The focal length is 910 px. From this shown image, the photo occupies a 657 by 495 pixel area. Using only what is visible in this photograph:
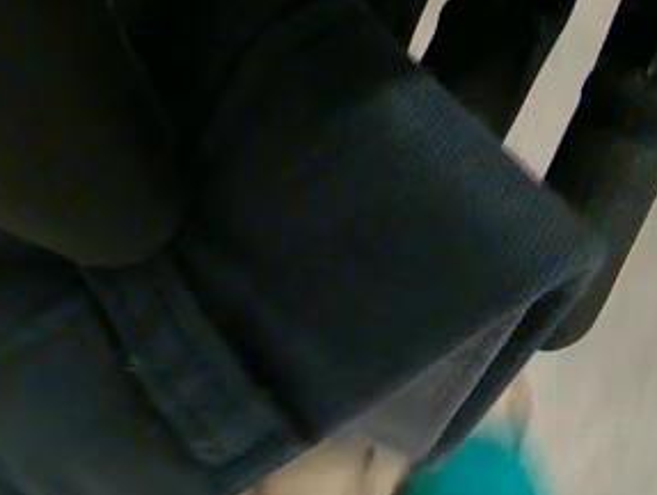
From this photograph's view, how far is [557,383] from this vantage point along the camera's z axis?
0.677 m

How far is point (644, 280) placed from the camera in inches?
25.36

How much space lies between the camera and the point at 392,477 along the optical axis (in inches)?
13.06

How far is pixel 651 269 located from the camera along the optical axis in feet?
2.105

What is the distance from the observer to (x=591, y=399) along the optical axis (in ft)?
2.198
